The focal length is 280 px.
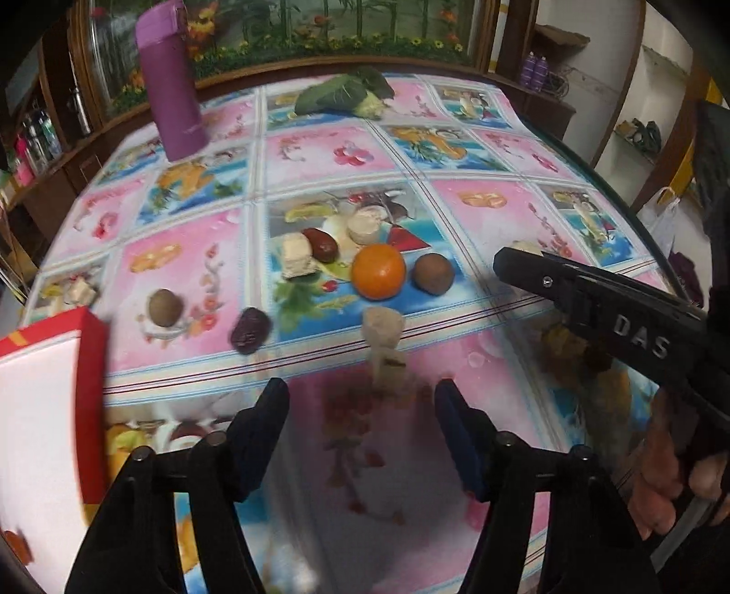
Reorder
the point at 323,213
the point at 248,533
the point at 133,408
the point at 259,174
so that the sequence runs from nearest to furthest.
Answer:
the point at 248,533
the point at 133,408
the point at 323,213
the point at 259,174

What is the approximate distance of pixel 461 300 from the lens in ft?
0.552

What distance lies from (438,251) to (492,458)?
0.487 ft

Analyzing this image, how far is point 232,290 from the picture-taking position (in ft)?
0.544

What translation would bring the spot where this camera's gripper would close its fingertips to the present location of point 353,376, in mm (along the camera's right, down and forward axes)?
(-4, -1, 10)

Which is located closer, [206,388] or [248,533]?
[248,533]

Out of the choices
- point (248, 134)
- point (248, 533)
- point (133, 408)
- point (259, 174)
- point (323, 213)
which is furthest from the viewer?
point (248, 134)

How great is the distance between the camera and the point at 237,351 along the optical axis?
0.141 m

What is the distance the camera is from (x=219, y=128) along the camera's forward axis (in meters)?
0.315

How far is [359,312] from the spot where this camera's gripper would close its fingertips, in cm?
4.5

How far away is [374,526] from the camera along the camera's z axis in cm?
10.1

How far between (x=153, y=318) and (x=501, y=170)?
359 millimetres

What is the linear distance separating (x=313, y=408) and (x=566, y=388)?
0.498 ft

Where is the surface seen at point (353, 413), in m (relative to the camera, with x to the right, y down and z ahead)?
(-0.004, 0.050, 0.131)

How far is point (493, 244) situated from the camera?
0.650 ft

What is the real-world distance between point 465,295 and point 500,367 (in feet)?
0.165

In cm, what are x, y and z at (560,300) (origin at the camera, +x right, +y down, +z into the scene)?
(8.1, -0.4, 9.5)

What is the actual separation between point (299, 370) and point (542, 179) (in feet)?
1.140

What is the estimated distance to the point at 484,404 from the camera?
0.134m

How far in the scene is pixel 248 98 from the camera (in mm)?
339

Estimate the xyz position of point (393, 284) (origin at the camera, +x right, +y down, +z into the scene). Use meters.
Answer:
(0.017, -0.013, 0.152)

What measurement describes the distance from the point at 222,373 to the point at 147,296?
0.095 meters

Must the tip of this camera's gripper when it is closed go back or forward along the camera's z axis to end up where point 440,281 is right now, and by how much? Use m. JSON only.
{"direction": "forward", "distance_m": 0.025}

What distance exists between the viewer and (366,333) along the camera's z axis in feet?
0.481

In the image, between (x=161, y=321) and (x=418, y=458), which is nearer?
(x=418, y=458)

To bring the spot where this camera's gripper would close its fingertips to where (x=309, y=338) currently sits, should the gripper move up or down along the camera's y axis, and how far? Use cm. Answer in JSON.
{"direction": "up", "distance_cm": 1.9}

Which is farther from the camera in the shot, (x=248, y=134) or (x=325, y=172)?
(x=248, y=134)
